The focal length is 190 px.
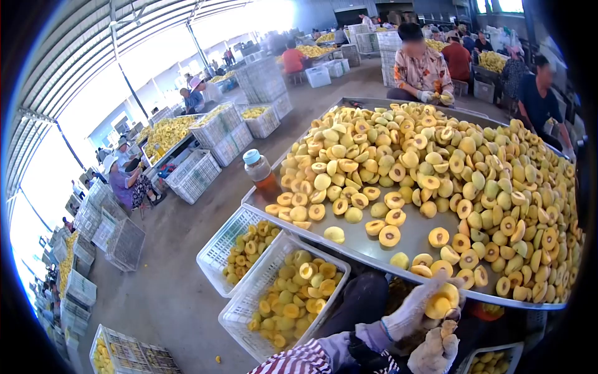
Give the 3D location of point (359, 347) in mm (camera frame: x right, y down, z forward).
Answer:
(109, 290, 233)

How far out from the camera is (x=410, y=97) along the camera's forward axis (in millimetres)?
1099

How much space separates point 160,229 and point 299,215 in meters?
1.768

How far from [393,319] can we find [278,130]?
94.72 inches

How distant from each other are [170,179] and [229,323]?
1.730 meters

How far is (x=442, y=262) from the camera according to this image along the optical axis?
408 mm

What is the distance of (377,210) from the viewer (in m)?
0.641

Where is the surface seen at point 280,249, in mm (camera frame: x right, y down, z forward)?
(-85, 307, 861)

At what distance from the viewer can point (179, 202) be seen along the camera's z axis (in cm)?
196.9

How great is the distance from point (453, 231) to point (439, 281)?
0.497 metres

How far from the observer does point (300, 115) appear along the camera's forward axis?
2391mm

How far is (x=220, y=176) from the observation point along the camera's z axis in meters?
1.964

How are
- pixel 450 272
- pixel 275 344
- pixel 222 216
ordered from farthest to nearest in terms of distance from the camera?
pixel 222 216 → pixel 275 344 → pixel 450 272

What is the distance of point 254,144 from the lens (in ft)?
7.162

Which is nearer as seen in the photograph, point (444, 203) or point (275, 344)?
point (444, 203)

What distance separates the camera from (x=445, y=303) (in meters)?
0.201

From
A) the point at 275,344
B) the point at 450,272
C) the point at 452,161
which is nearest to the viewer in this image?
the point at 450,272

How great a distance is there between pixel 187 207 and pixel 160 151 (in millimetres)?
745

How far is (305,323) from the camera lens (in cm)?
67.1

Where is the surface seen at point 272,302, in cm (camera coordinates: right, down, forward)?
(-12.0, 55.1, 76.9)

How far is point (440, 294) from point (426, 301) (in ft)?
0.093

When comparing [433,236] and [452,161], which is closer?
[433,236]
